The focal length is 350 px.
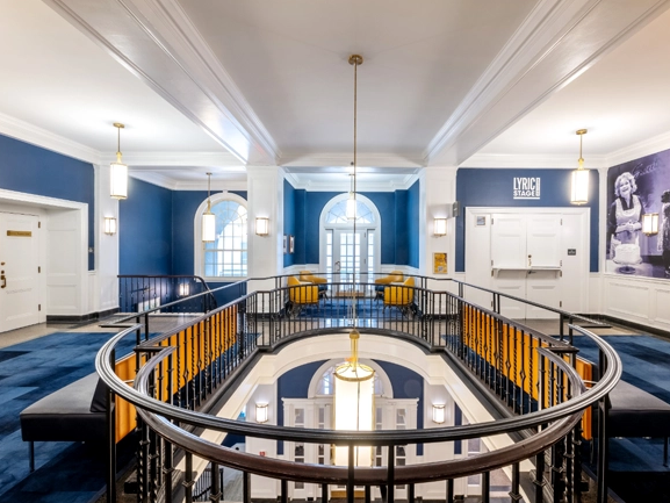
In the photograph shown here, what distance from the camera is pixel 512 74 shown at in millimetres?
3403

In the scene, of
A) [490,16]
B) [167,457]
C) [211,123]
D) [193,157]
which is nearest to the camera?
[167,457]

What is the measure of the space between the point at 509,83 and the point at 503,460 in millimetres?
3534

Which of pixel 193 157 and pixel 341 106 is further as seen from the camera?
pixel 193 157

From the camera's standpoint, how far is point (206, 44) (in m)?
3.33

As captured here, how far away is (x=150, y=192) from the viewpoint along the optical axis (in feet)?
32.3

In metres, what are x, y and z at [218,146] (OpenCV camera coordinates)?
(-2.35, -2.12, 7.03)

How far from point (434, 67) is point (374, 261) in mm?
7211

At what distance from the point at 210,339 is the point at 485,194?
20.8 feet

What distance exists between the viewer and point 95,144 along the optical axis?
681 centimetres

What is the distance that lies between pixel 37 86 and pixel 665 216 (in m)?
9.78

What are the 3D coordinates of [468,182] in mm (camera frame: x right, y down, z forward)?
(2928, -1503, 7542)

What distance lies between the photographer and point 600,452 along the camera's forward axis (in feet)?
5.29

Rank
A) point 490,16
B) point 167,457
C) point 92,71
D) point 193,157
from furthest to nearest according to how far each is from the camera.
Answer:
1. point 193,157
2. point 92,71
3. point 490,16
4. point 167,457

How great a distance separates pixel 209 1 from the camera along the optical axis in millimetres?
2753

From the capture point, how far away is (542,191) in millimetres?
7505

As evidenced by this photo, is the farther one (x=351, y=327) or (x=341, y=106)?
(x=351, y=327)

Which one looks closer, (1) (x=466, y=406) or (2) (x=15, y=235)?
(1) (x=466, y=406)

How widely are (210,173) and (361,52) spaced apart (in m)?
6.86

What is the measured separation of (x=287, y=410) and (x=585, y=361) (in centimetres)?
648

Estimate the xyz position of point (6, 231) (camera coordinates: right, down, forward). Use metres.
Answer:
(-5.98, -0.36, 6.34)

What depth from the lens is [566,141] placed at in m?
6.30

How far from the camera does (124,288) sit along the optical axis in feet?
28.4
